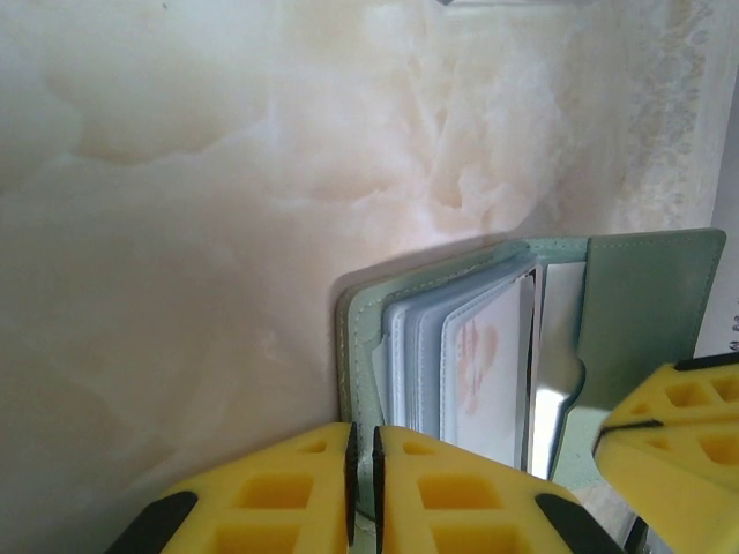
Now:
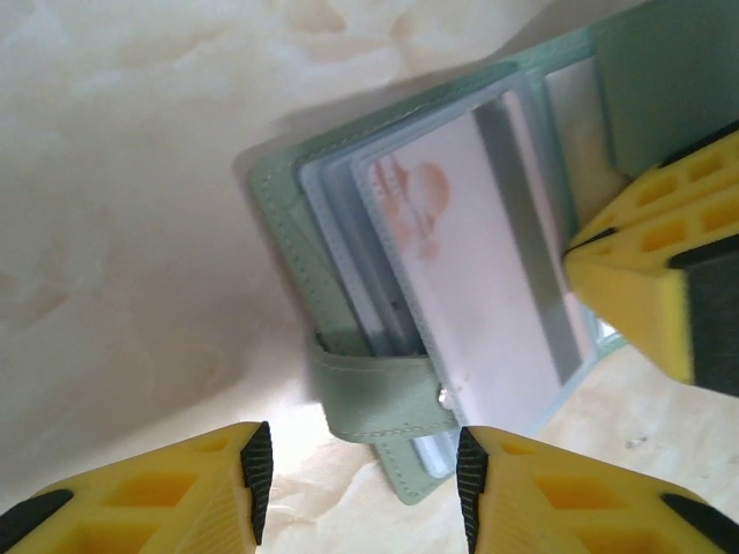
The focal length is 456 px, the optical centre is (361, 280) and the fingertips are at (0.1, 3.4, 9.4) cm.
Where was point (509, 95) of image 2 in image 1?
[532, 277]
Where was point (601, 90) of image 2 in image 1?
[582, 292]
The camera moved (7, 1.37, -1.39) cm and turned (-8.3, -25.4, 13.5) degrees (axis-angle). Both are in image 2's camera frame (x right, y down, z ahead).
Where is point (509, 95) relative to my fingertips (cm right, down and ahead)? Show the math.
Same point in image 1: (532, 277)
Lens distortion: small
Corrected for the turn = (532, 277) rotated by (8.3, 25.4, -13.5) degrees = (821, 112)
Parallax in x = 821 - 509 = 312 px
Pixels from centre = 821 - 361 = 460 px
Depth = (focal length * move right - pixels from centre * move ahead) / parallax = (456 * 7 - 460 * (-1.39)) / 312 = (3192 - (-639.4)) / 312 = 3831.4 / 312 = 12.3 cm
Right of the camera = (x - centre x) * depth / focal length = (509 - 361) * 12.3 / 456 = 4.0 cm
Down from the camera = (y - centre y) * depth / focal length = (95 - 280) * 12.3 / 456 = -5.0 cm
Offset = (right, down, depth) - fingertips = (4.0, -5.0, 12.3) - (0.1, 3.4, 9.4) = (3.9, -8.4, 2.9) cm
Would closing now pinch that exact spot? no
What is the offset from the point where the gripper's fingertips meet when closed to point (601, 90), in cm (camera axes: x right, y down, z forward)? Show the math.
Same point in image 1: (582, 292)
Lens distortion: small
Corrected for the turn = (582, 292) rotated by (8.3, 25.4, -13.5) degrees = (921, 108)
Parallax in x = 921 - 601 = 320 px
Pixels from centre = 921 - 361 = 560 px
Depth = (focal length * move right - pixels from centre * move ahead) / parallax = (456 * 7 - 560 * (-1.39)) / 320 = (3192 - (-778.4)) / 320 = 3970.4 / 320 = 12.4 cm
Right of the camera = (x - centre x) * depth / focal length = (601 - 361) * 12.4 / 456 = 6.5 cm
Down from the camera = (y - centre y) * depth / focal length = (90 - 280) * 12.4 / 456 = -5.2 cm
Offset = (right, down, depth) - fingertips = (6.5, -5.2, 12.4) - (0.1, 3.4, 9.4) = (6.4, -8.6, 3.0) cm
Would closing now pinch that exact spot? no
